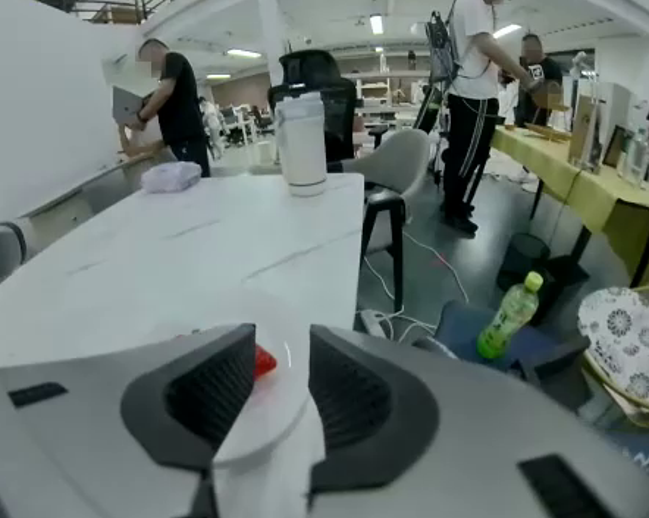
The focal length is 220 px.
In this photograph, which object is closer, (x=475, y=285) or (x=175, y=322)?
(x=175, y=322)

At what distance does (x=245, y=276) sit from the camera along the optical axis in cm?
26.3

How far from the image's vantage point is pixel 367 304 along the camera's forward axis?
122.9 centimetres

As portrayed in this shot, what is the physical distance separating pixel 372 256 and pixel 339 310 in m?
1.348

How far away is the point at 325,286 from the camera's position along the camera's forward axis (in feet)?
0.821

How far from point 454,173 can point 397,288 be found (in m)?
1.056

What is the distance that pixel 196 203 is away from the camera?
1.477ft

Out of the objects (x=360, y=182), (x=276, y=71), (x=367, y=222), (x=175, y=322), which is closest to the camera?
(x=175, y=322)

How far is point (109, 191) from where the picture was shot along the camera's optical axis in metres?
1.153

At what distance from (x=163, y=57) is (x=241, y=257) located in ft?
5.722

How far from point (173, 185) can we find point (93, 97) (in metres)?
1.881

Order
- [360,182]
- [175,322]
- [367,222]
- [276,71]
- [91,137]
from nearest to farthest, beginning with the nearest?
1. [175,322]
2. [360,182]
3. [367,222]
4. [91,137]
5. [276,71]

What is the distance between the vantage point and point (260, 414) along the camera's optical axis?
0.489 ft

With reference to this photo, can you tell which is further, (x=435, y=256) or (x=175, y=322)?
(x=435, y=256)

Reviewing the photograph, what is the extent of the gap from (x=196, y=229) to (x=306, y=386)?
0.325 m

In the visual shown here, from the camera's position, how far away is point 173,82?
3.061ft

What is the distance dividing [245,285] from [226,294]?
0.025 meters

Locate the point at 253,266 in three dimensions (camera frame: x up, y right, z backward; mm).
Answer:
(-11, -91, -279)

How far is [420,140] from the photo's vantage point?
0.792m

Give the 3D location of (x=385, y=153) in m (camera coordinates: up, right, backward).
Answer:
(0.483, 0.301, -0.970)

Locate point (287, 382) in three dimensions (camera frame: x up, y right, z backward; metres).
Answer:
(-0.099, -0.027, -0.170)

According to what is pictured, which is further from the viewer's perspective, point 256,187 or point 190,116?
point 190,116

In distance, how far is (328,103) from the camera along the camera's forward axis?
36.93 inches
